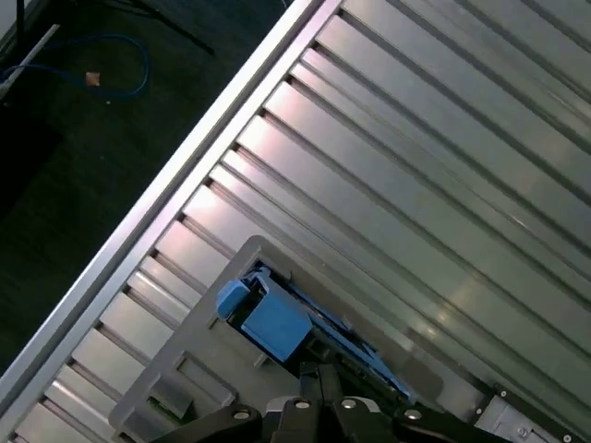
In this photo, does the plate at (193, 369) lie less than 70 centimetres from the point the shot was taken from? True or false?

true

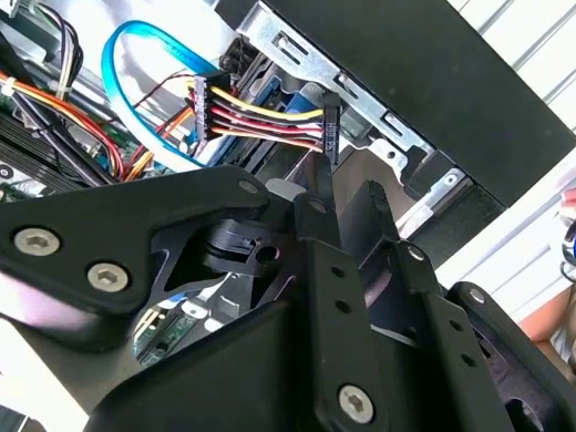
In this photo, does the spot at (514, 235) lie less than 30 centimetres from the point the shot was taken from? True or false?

false

